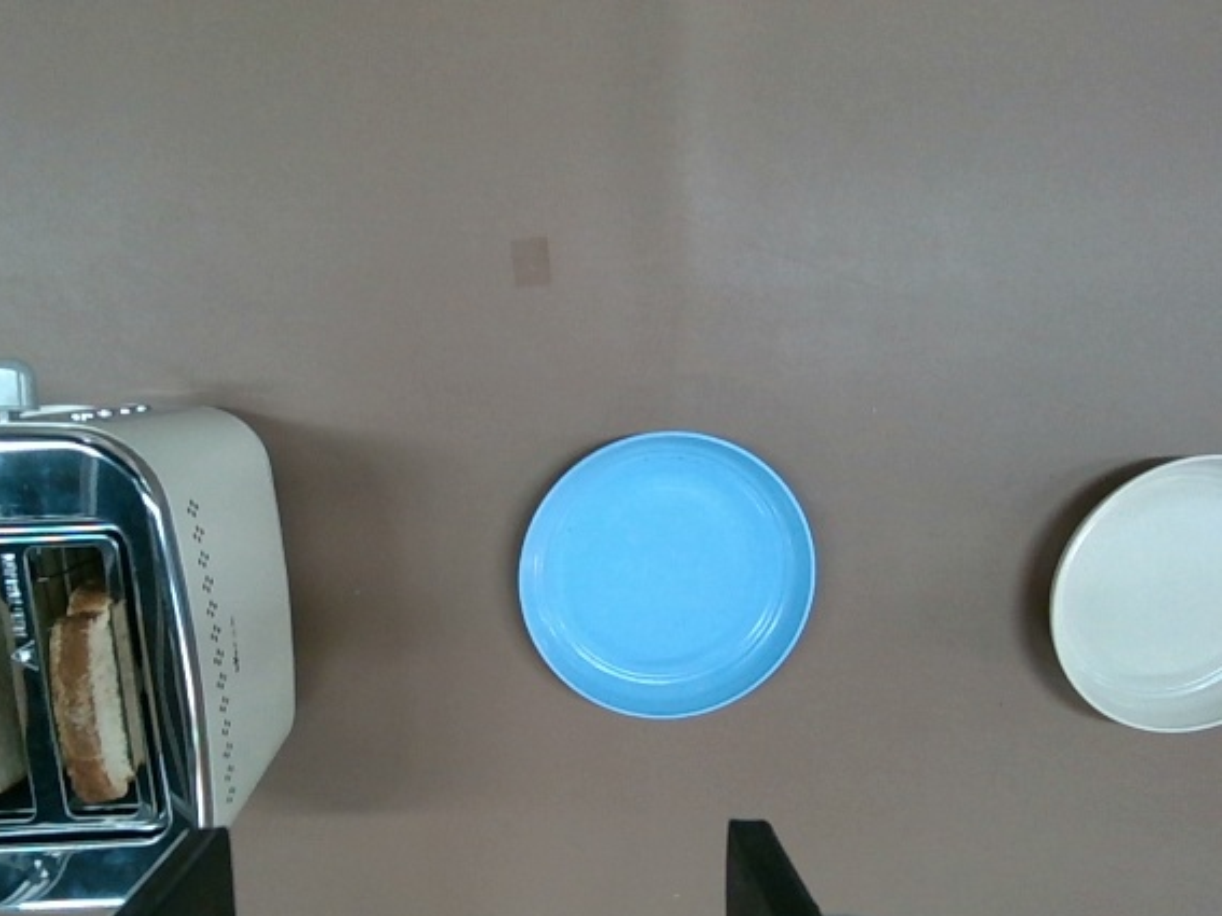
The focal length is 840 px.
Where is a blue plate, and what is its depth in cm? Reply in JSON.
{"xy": [669, 550], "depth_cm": 56.9}
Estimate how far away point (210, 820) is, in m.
0.425
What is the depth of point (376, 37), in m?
0.508
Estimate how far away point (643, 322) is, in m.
0.546
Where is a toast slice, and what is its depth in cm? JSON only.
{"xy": [89, 645], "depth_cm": 36.8}
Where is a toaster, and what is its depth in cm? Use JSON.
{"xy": [141, 501], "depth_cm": 38.2}
